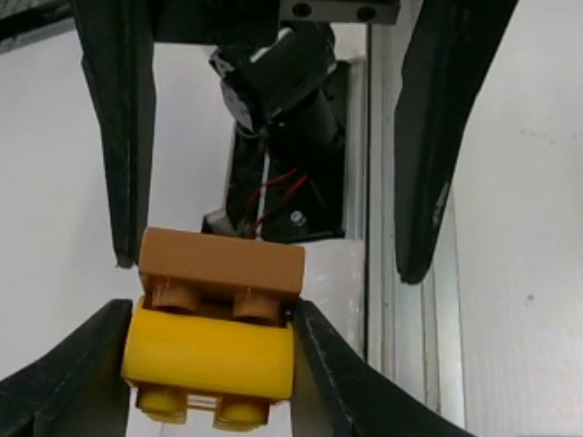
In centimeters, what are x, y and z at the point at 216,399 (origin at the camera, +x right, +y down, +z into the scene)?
(-1.5, 3.5, 13.3)

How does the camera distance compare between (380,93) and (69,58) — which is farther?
(69,58)

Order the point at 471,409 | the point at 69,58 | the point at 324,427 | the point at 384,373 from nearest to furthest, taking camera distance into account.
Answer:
the point at 324,427 → the point at 471,409 → the point at 384,373 → the point at 69,58

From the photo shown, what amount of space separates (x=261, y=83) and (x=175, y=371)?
389 millimetres

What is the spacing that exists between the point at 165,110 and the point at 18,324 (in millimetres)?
266

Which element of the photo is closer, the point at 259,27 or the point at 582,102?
the point at 259,27

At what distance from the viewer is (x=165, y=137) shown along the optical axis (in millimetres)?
699

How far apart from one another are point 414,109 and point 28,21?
38.82 inches

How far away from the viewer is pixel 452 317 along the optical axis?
47.3 cm

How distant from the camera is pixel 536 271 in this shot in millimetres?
470

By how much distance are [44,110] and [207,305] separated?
0.76 meters

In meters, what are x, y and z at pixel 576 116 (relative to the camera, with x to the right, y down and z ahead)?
(0.214, -0.077, 0.534)

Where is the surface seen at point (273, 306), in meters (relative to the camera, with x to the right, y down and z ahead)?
(-0.004, 0.017, 0.133)

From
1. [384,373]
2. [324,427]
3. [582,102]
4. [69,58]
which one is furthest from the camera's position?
[69,58]

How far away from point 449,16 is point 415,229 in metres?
0.05

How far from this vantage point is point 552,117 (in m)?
0.54

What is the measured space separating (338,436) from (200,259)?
0.06 meters

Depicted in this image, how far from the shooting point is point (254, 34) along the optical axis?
20.4 centimetres

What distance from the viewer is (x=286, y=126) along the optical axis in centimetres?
55.0

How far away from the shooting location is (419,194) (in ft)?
0.56

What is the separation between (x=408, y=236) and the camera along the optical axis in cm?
17.5

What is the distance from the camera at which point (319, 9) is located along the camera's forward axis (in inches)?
8.06
